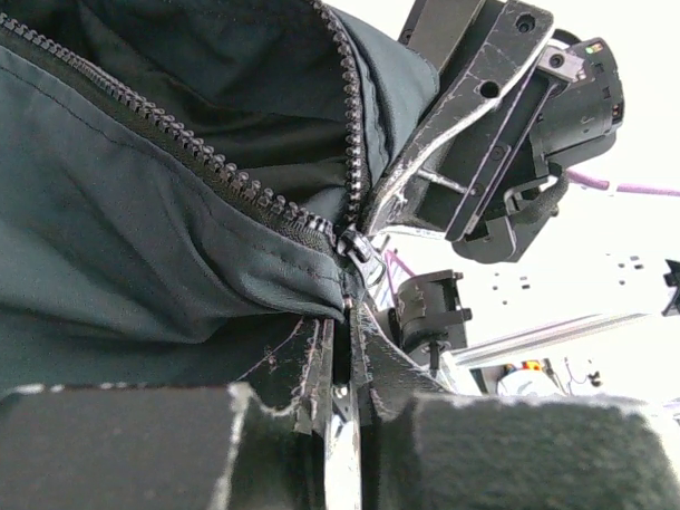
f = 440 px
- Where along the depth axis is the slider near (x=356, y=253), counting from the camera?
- Approximately 5.2 inches.
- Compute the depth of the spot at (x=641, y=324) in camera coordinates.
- Approximately 27.8 inches.
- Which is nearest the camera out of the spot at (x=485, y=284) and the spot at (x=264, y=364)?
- The spot at (x=264, y=364).
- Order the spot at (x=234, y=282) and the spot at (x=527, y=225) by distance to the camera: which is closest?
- The spot at (x=234, y=282).
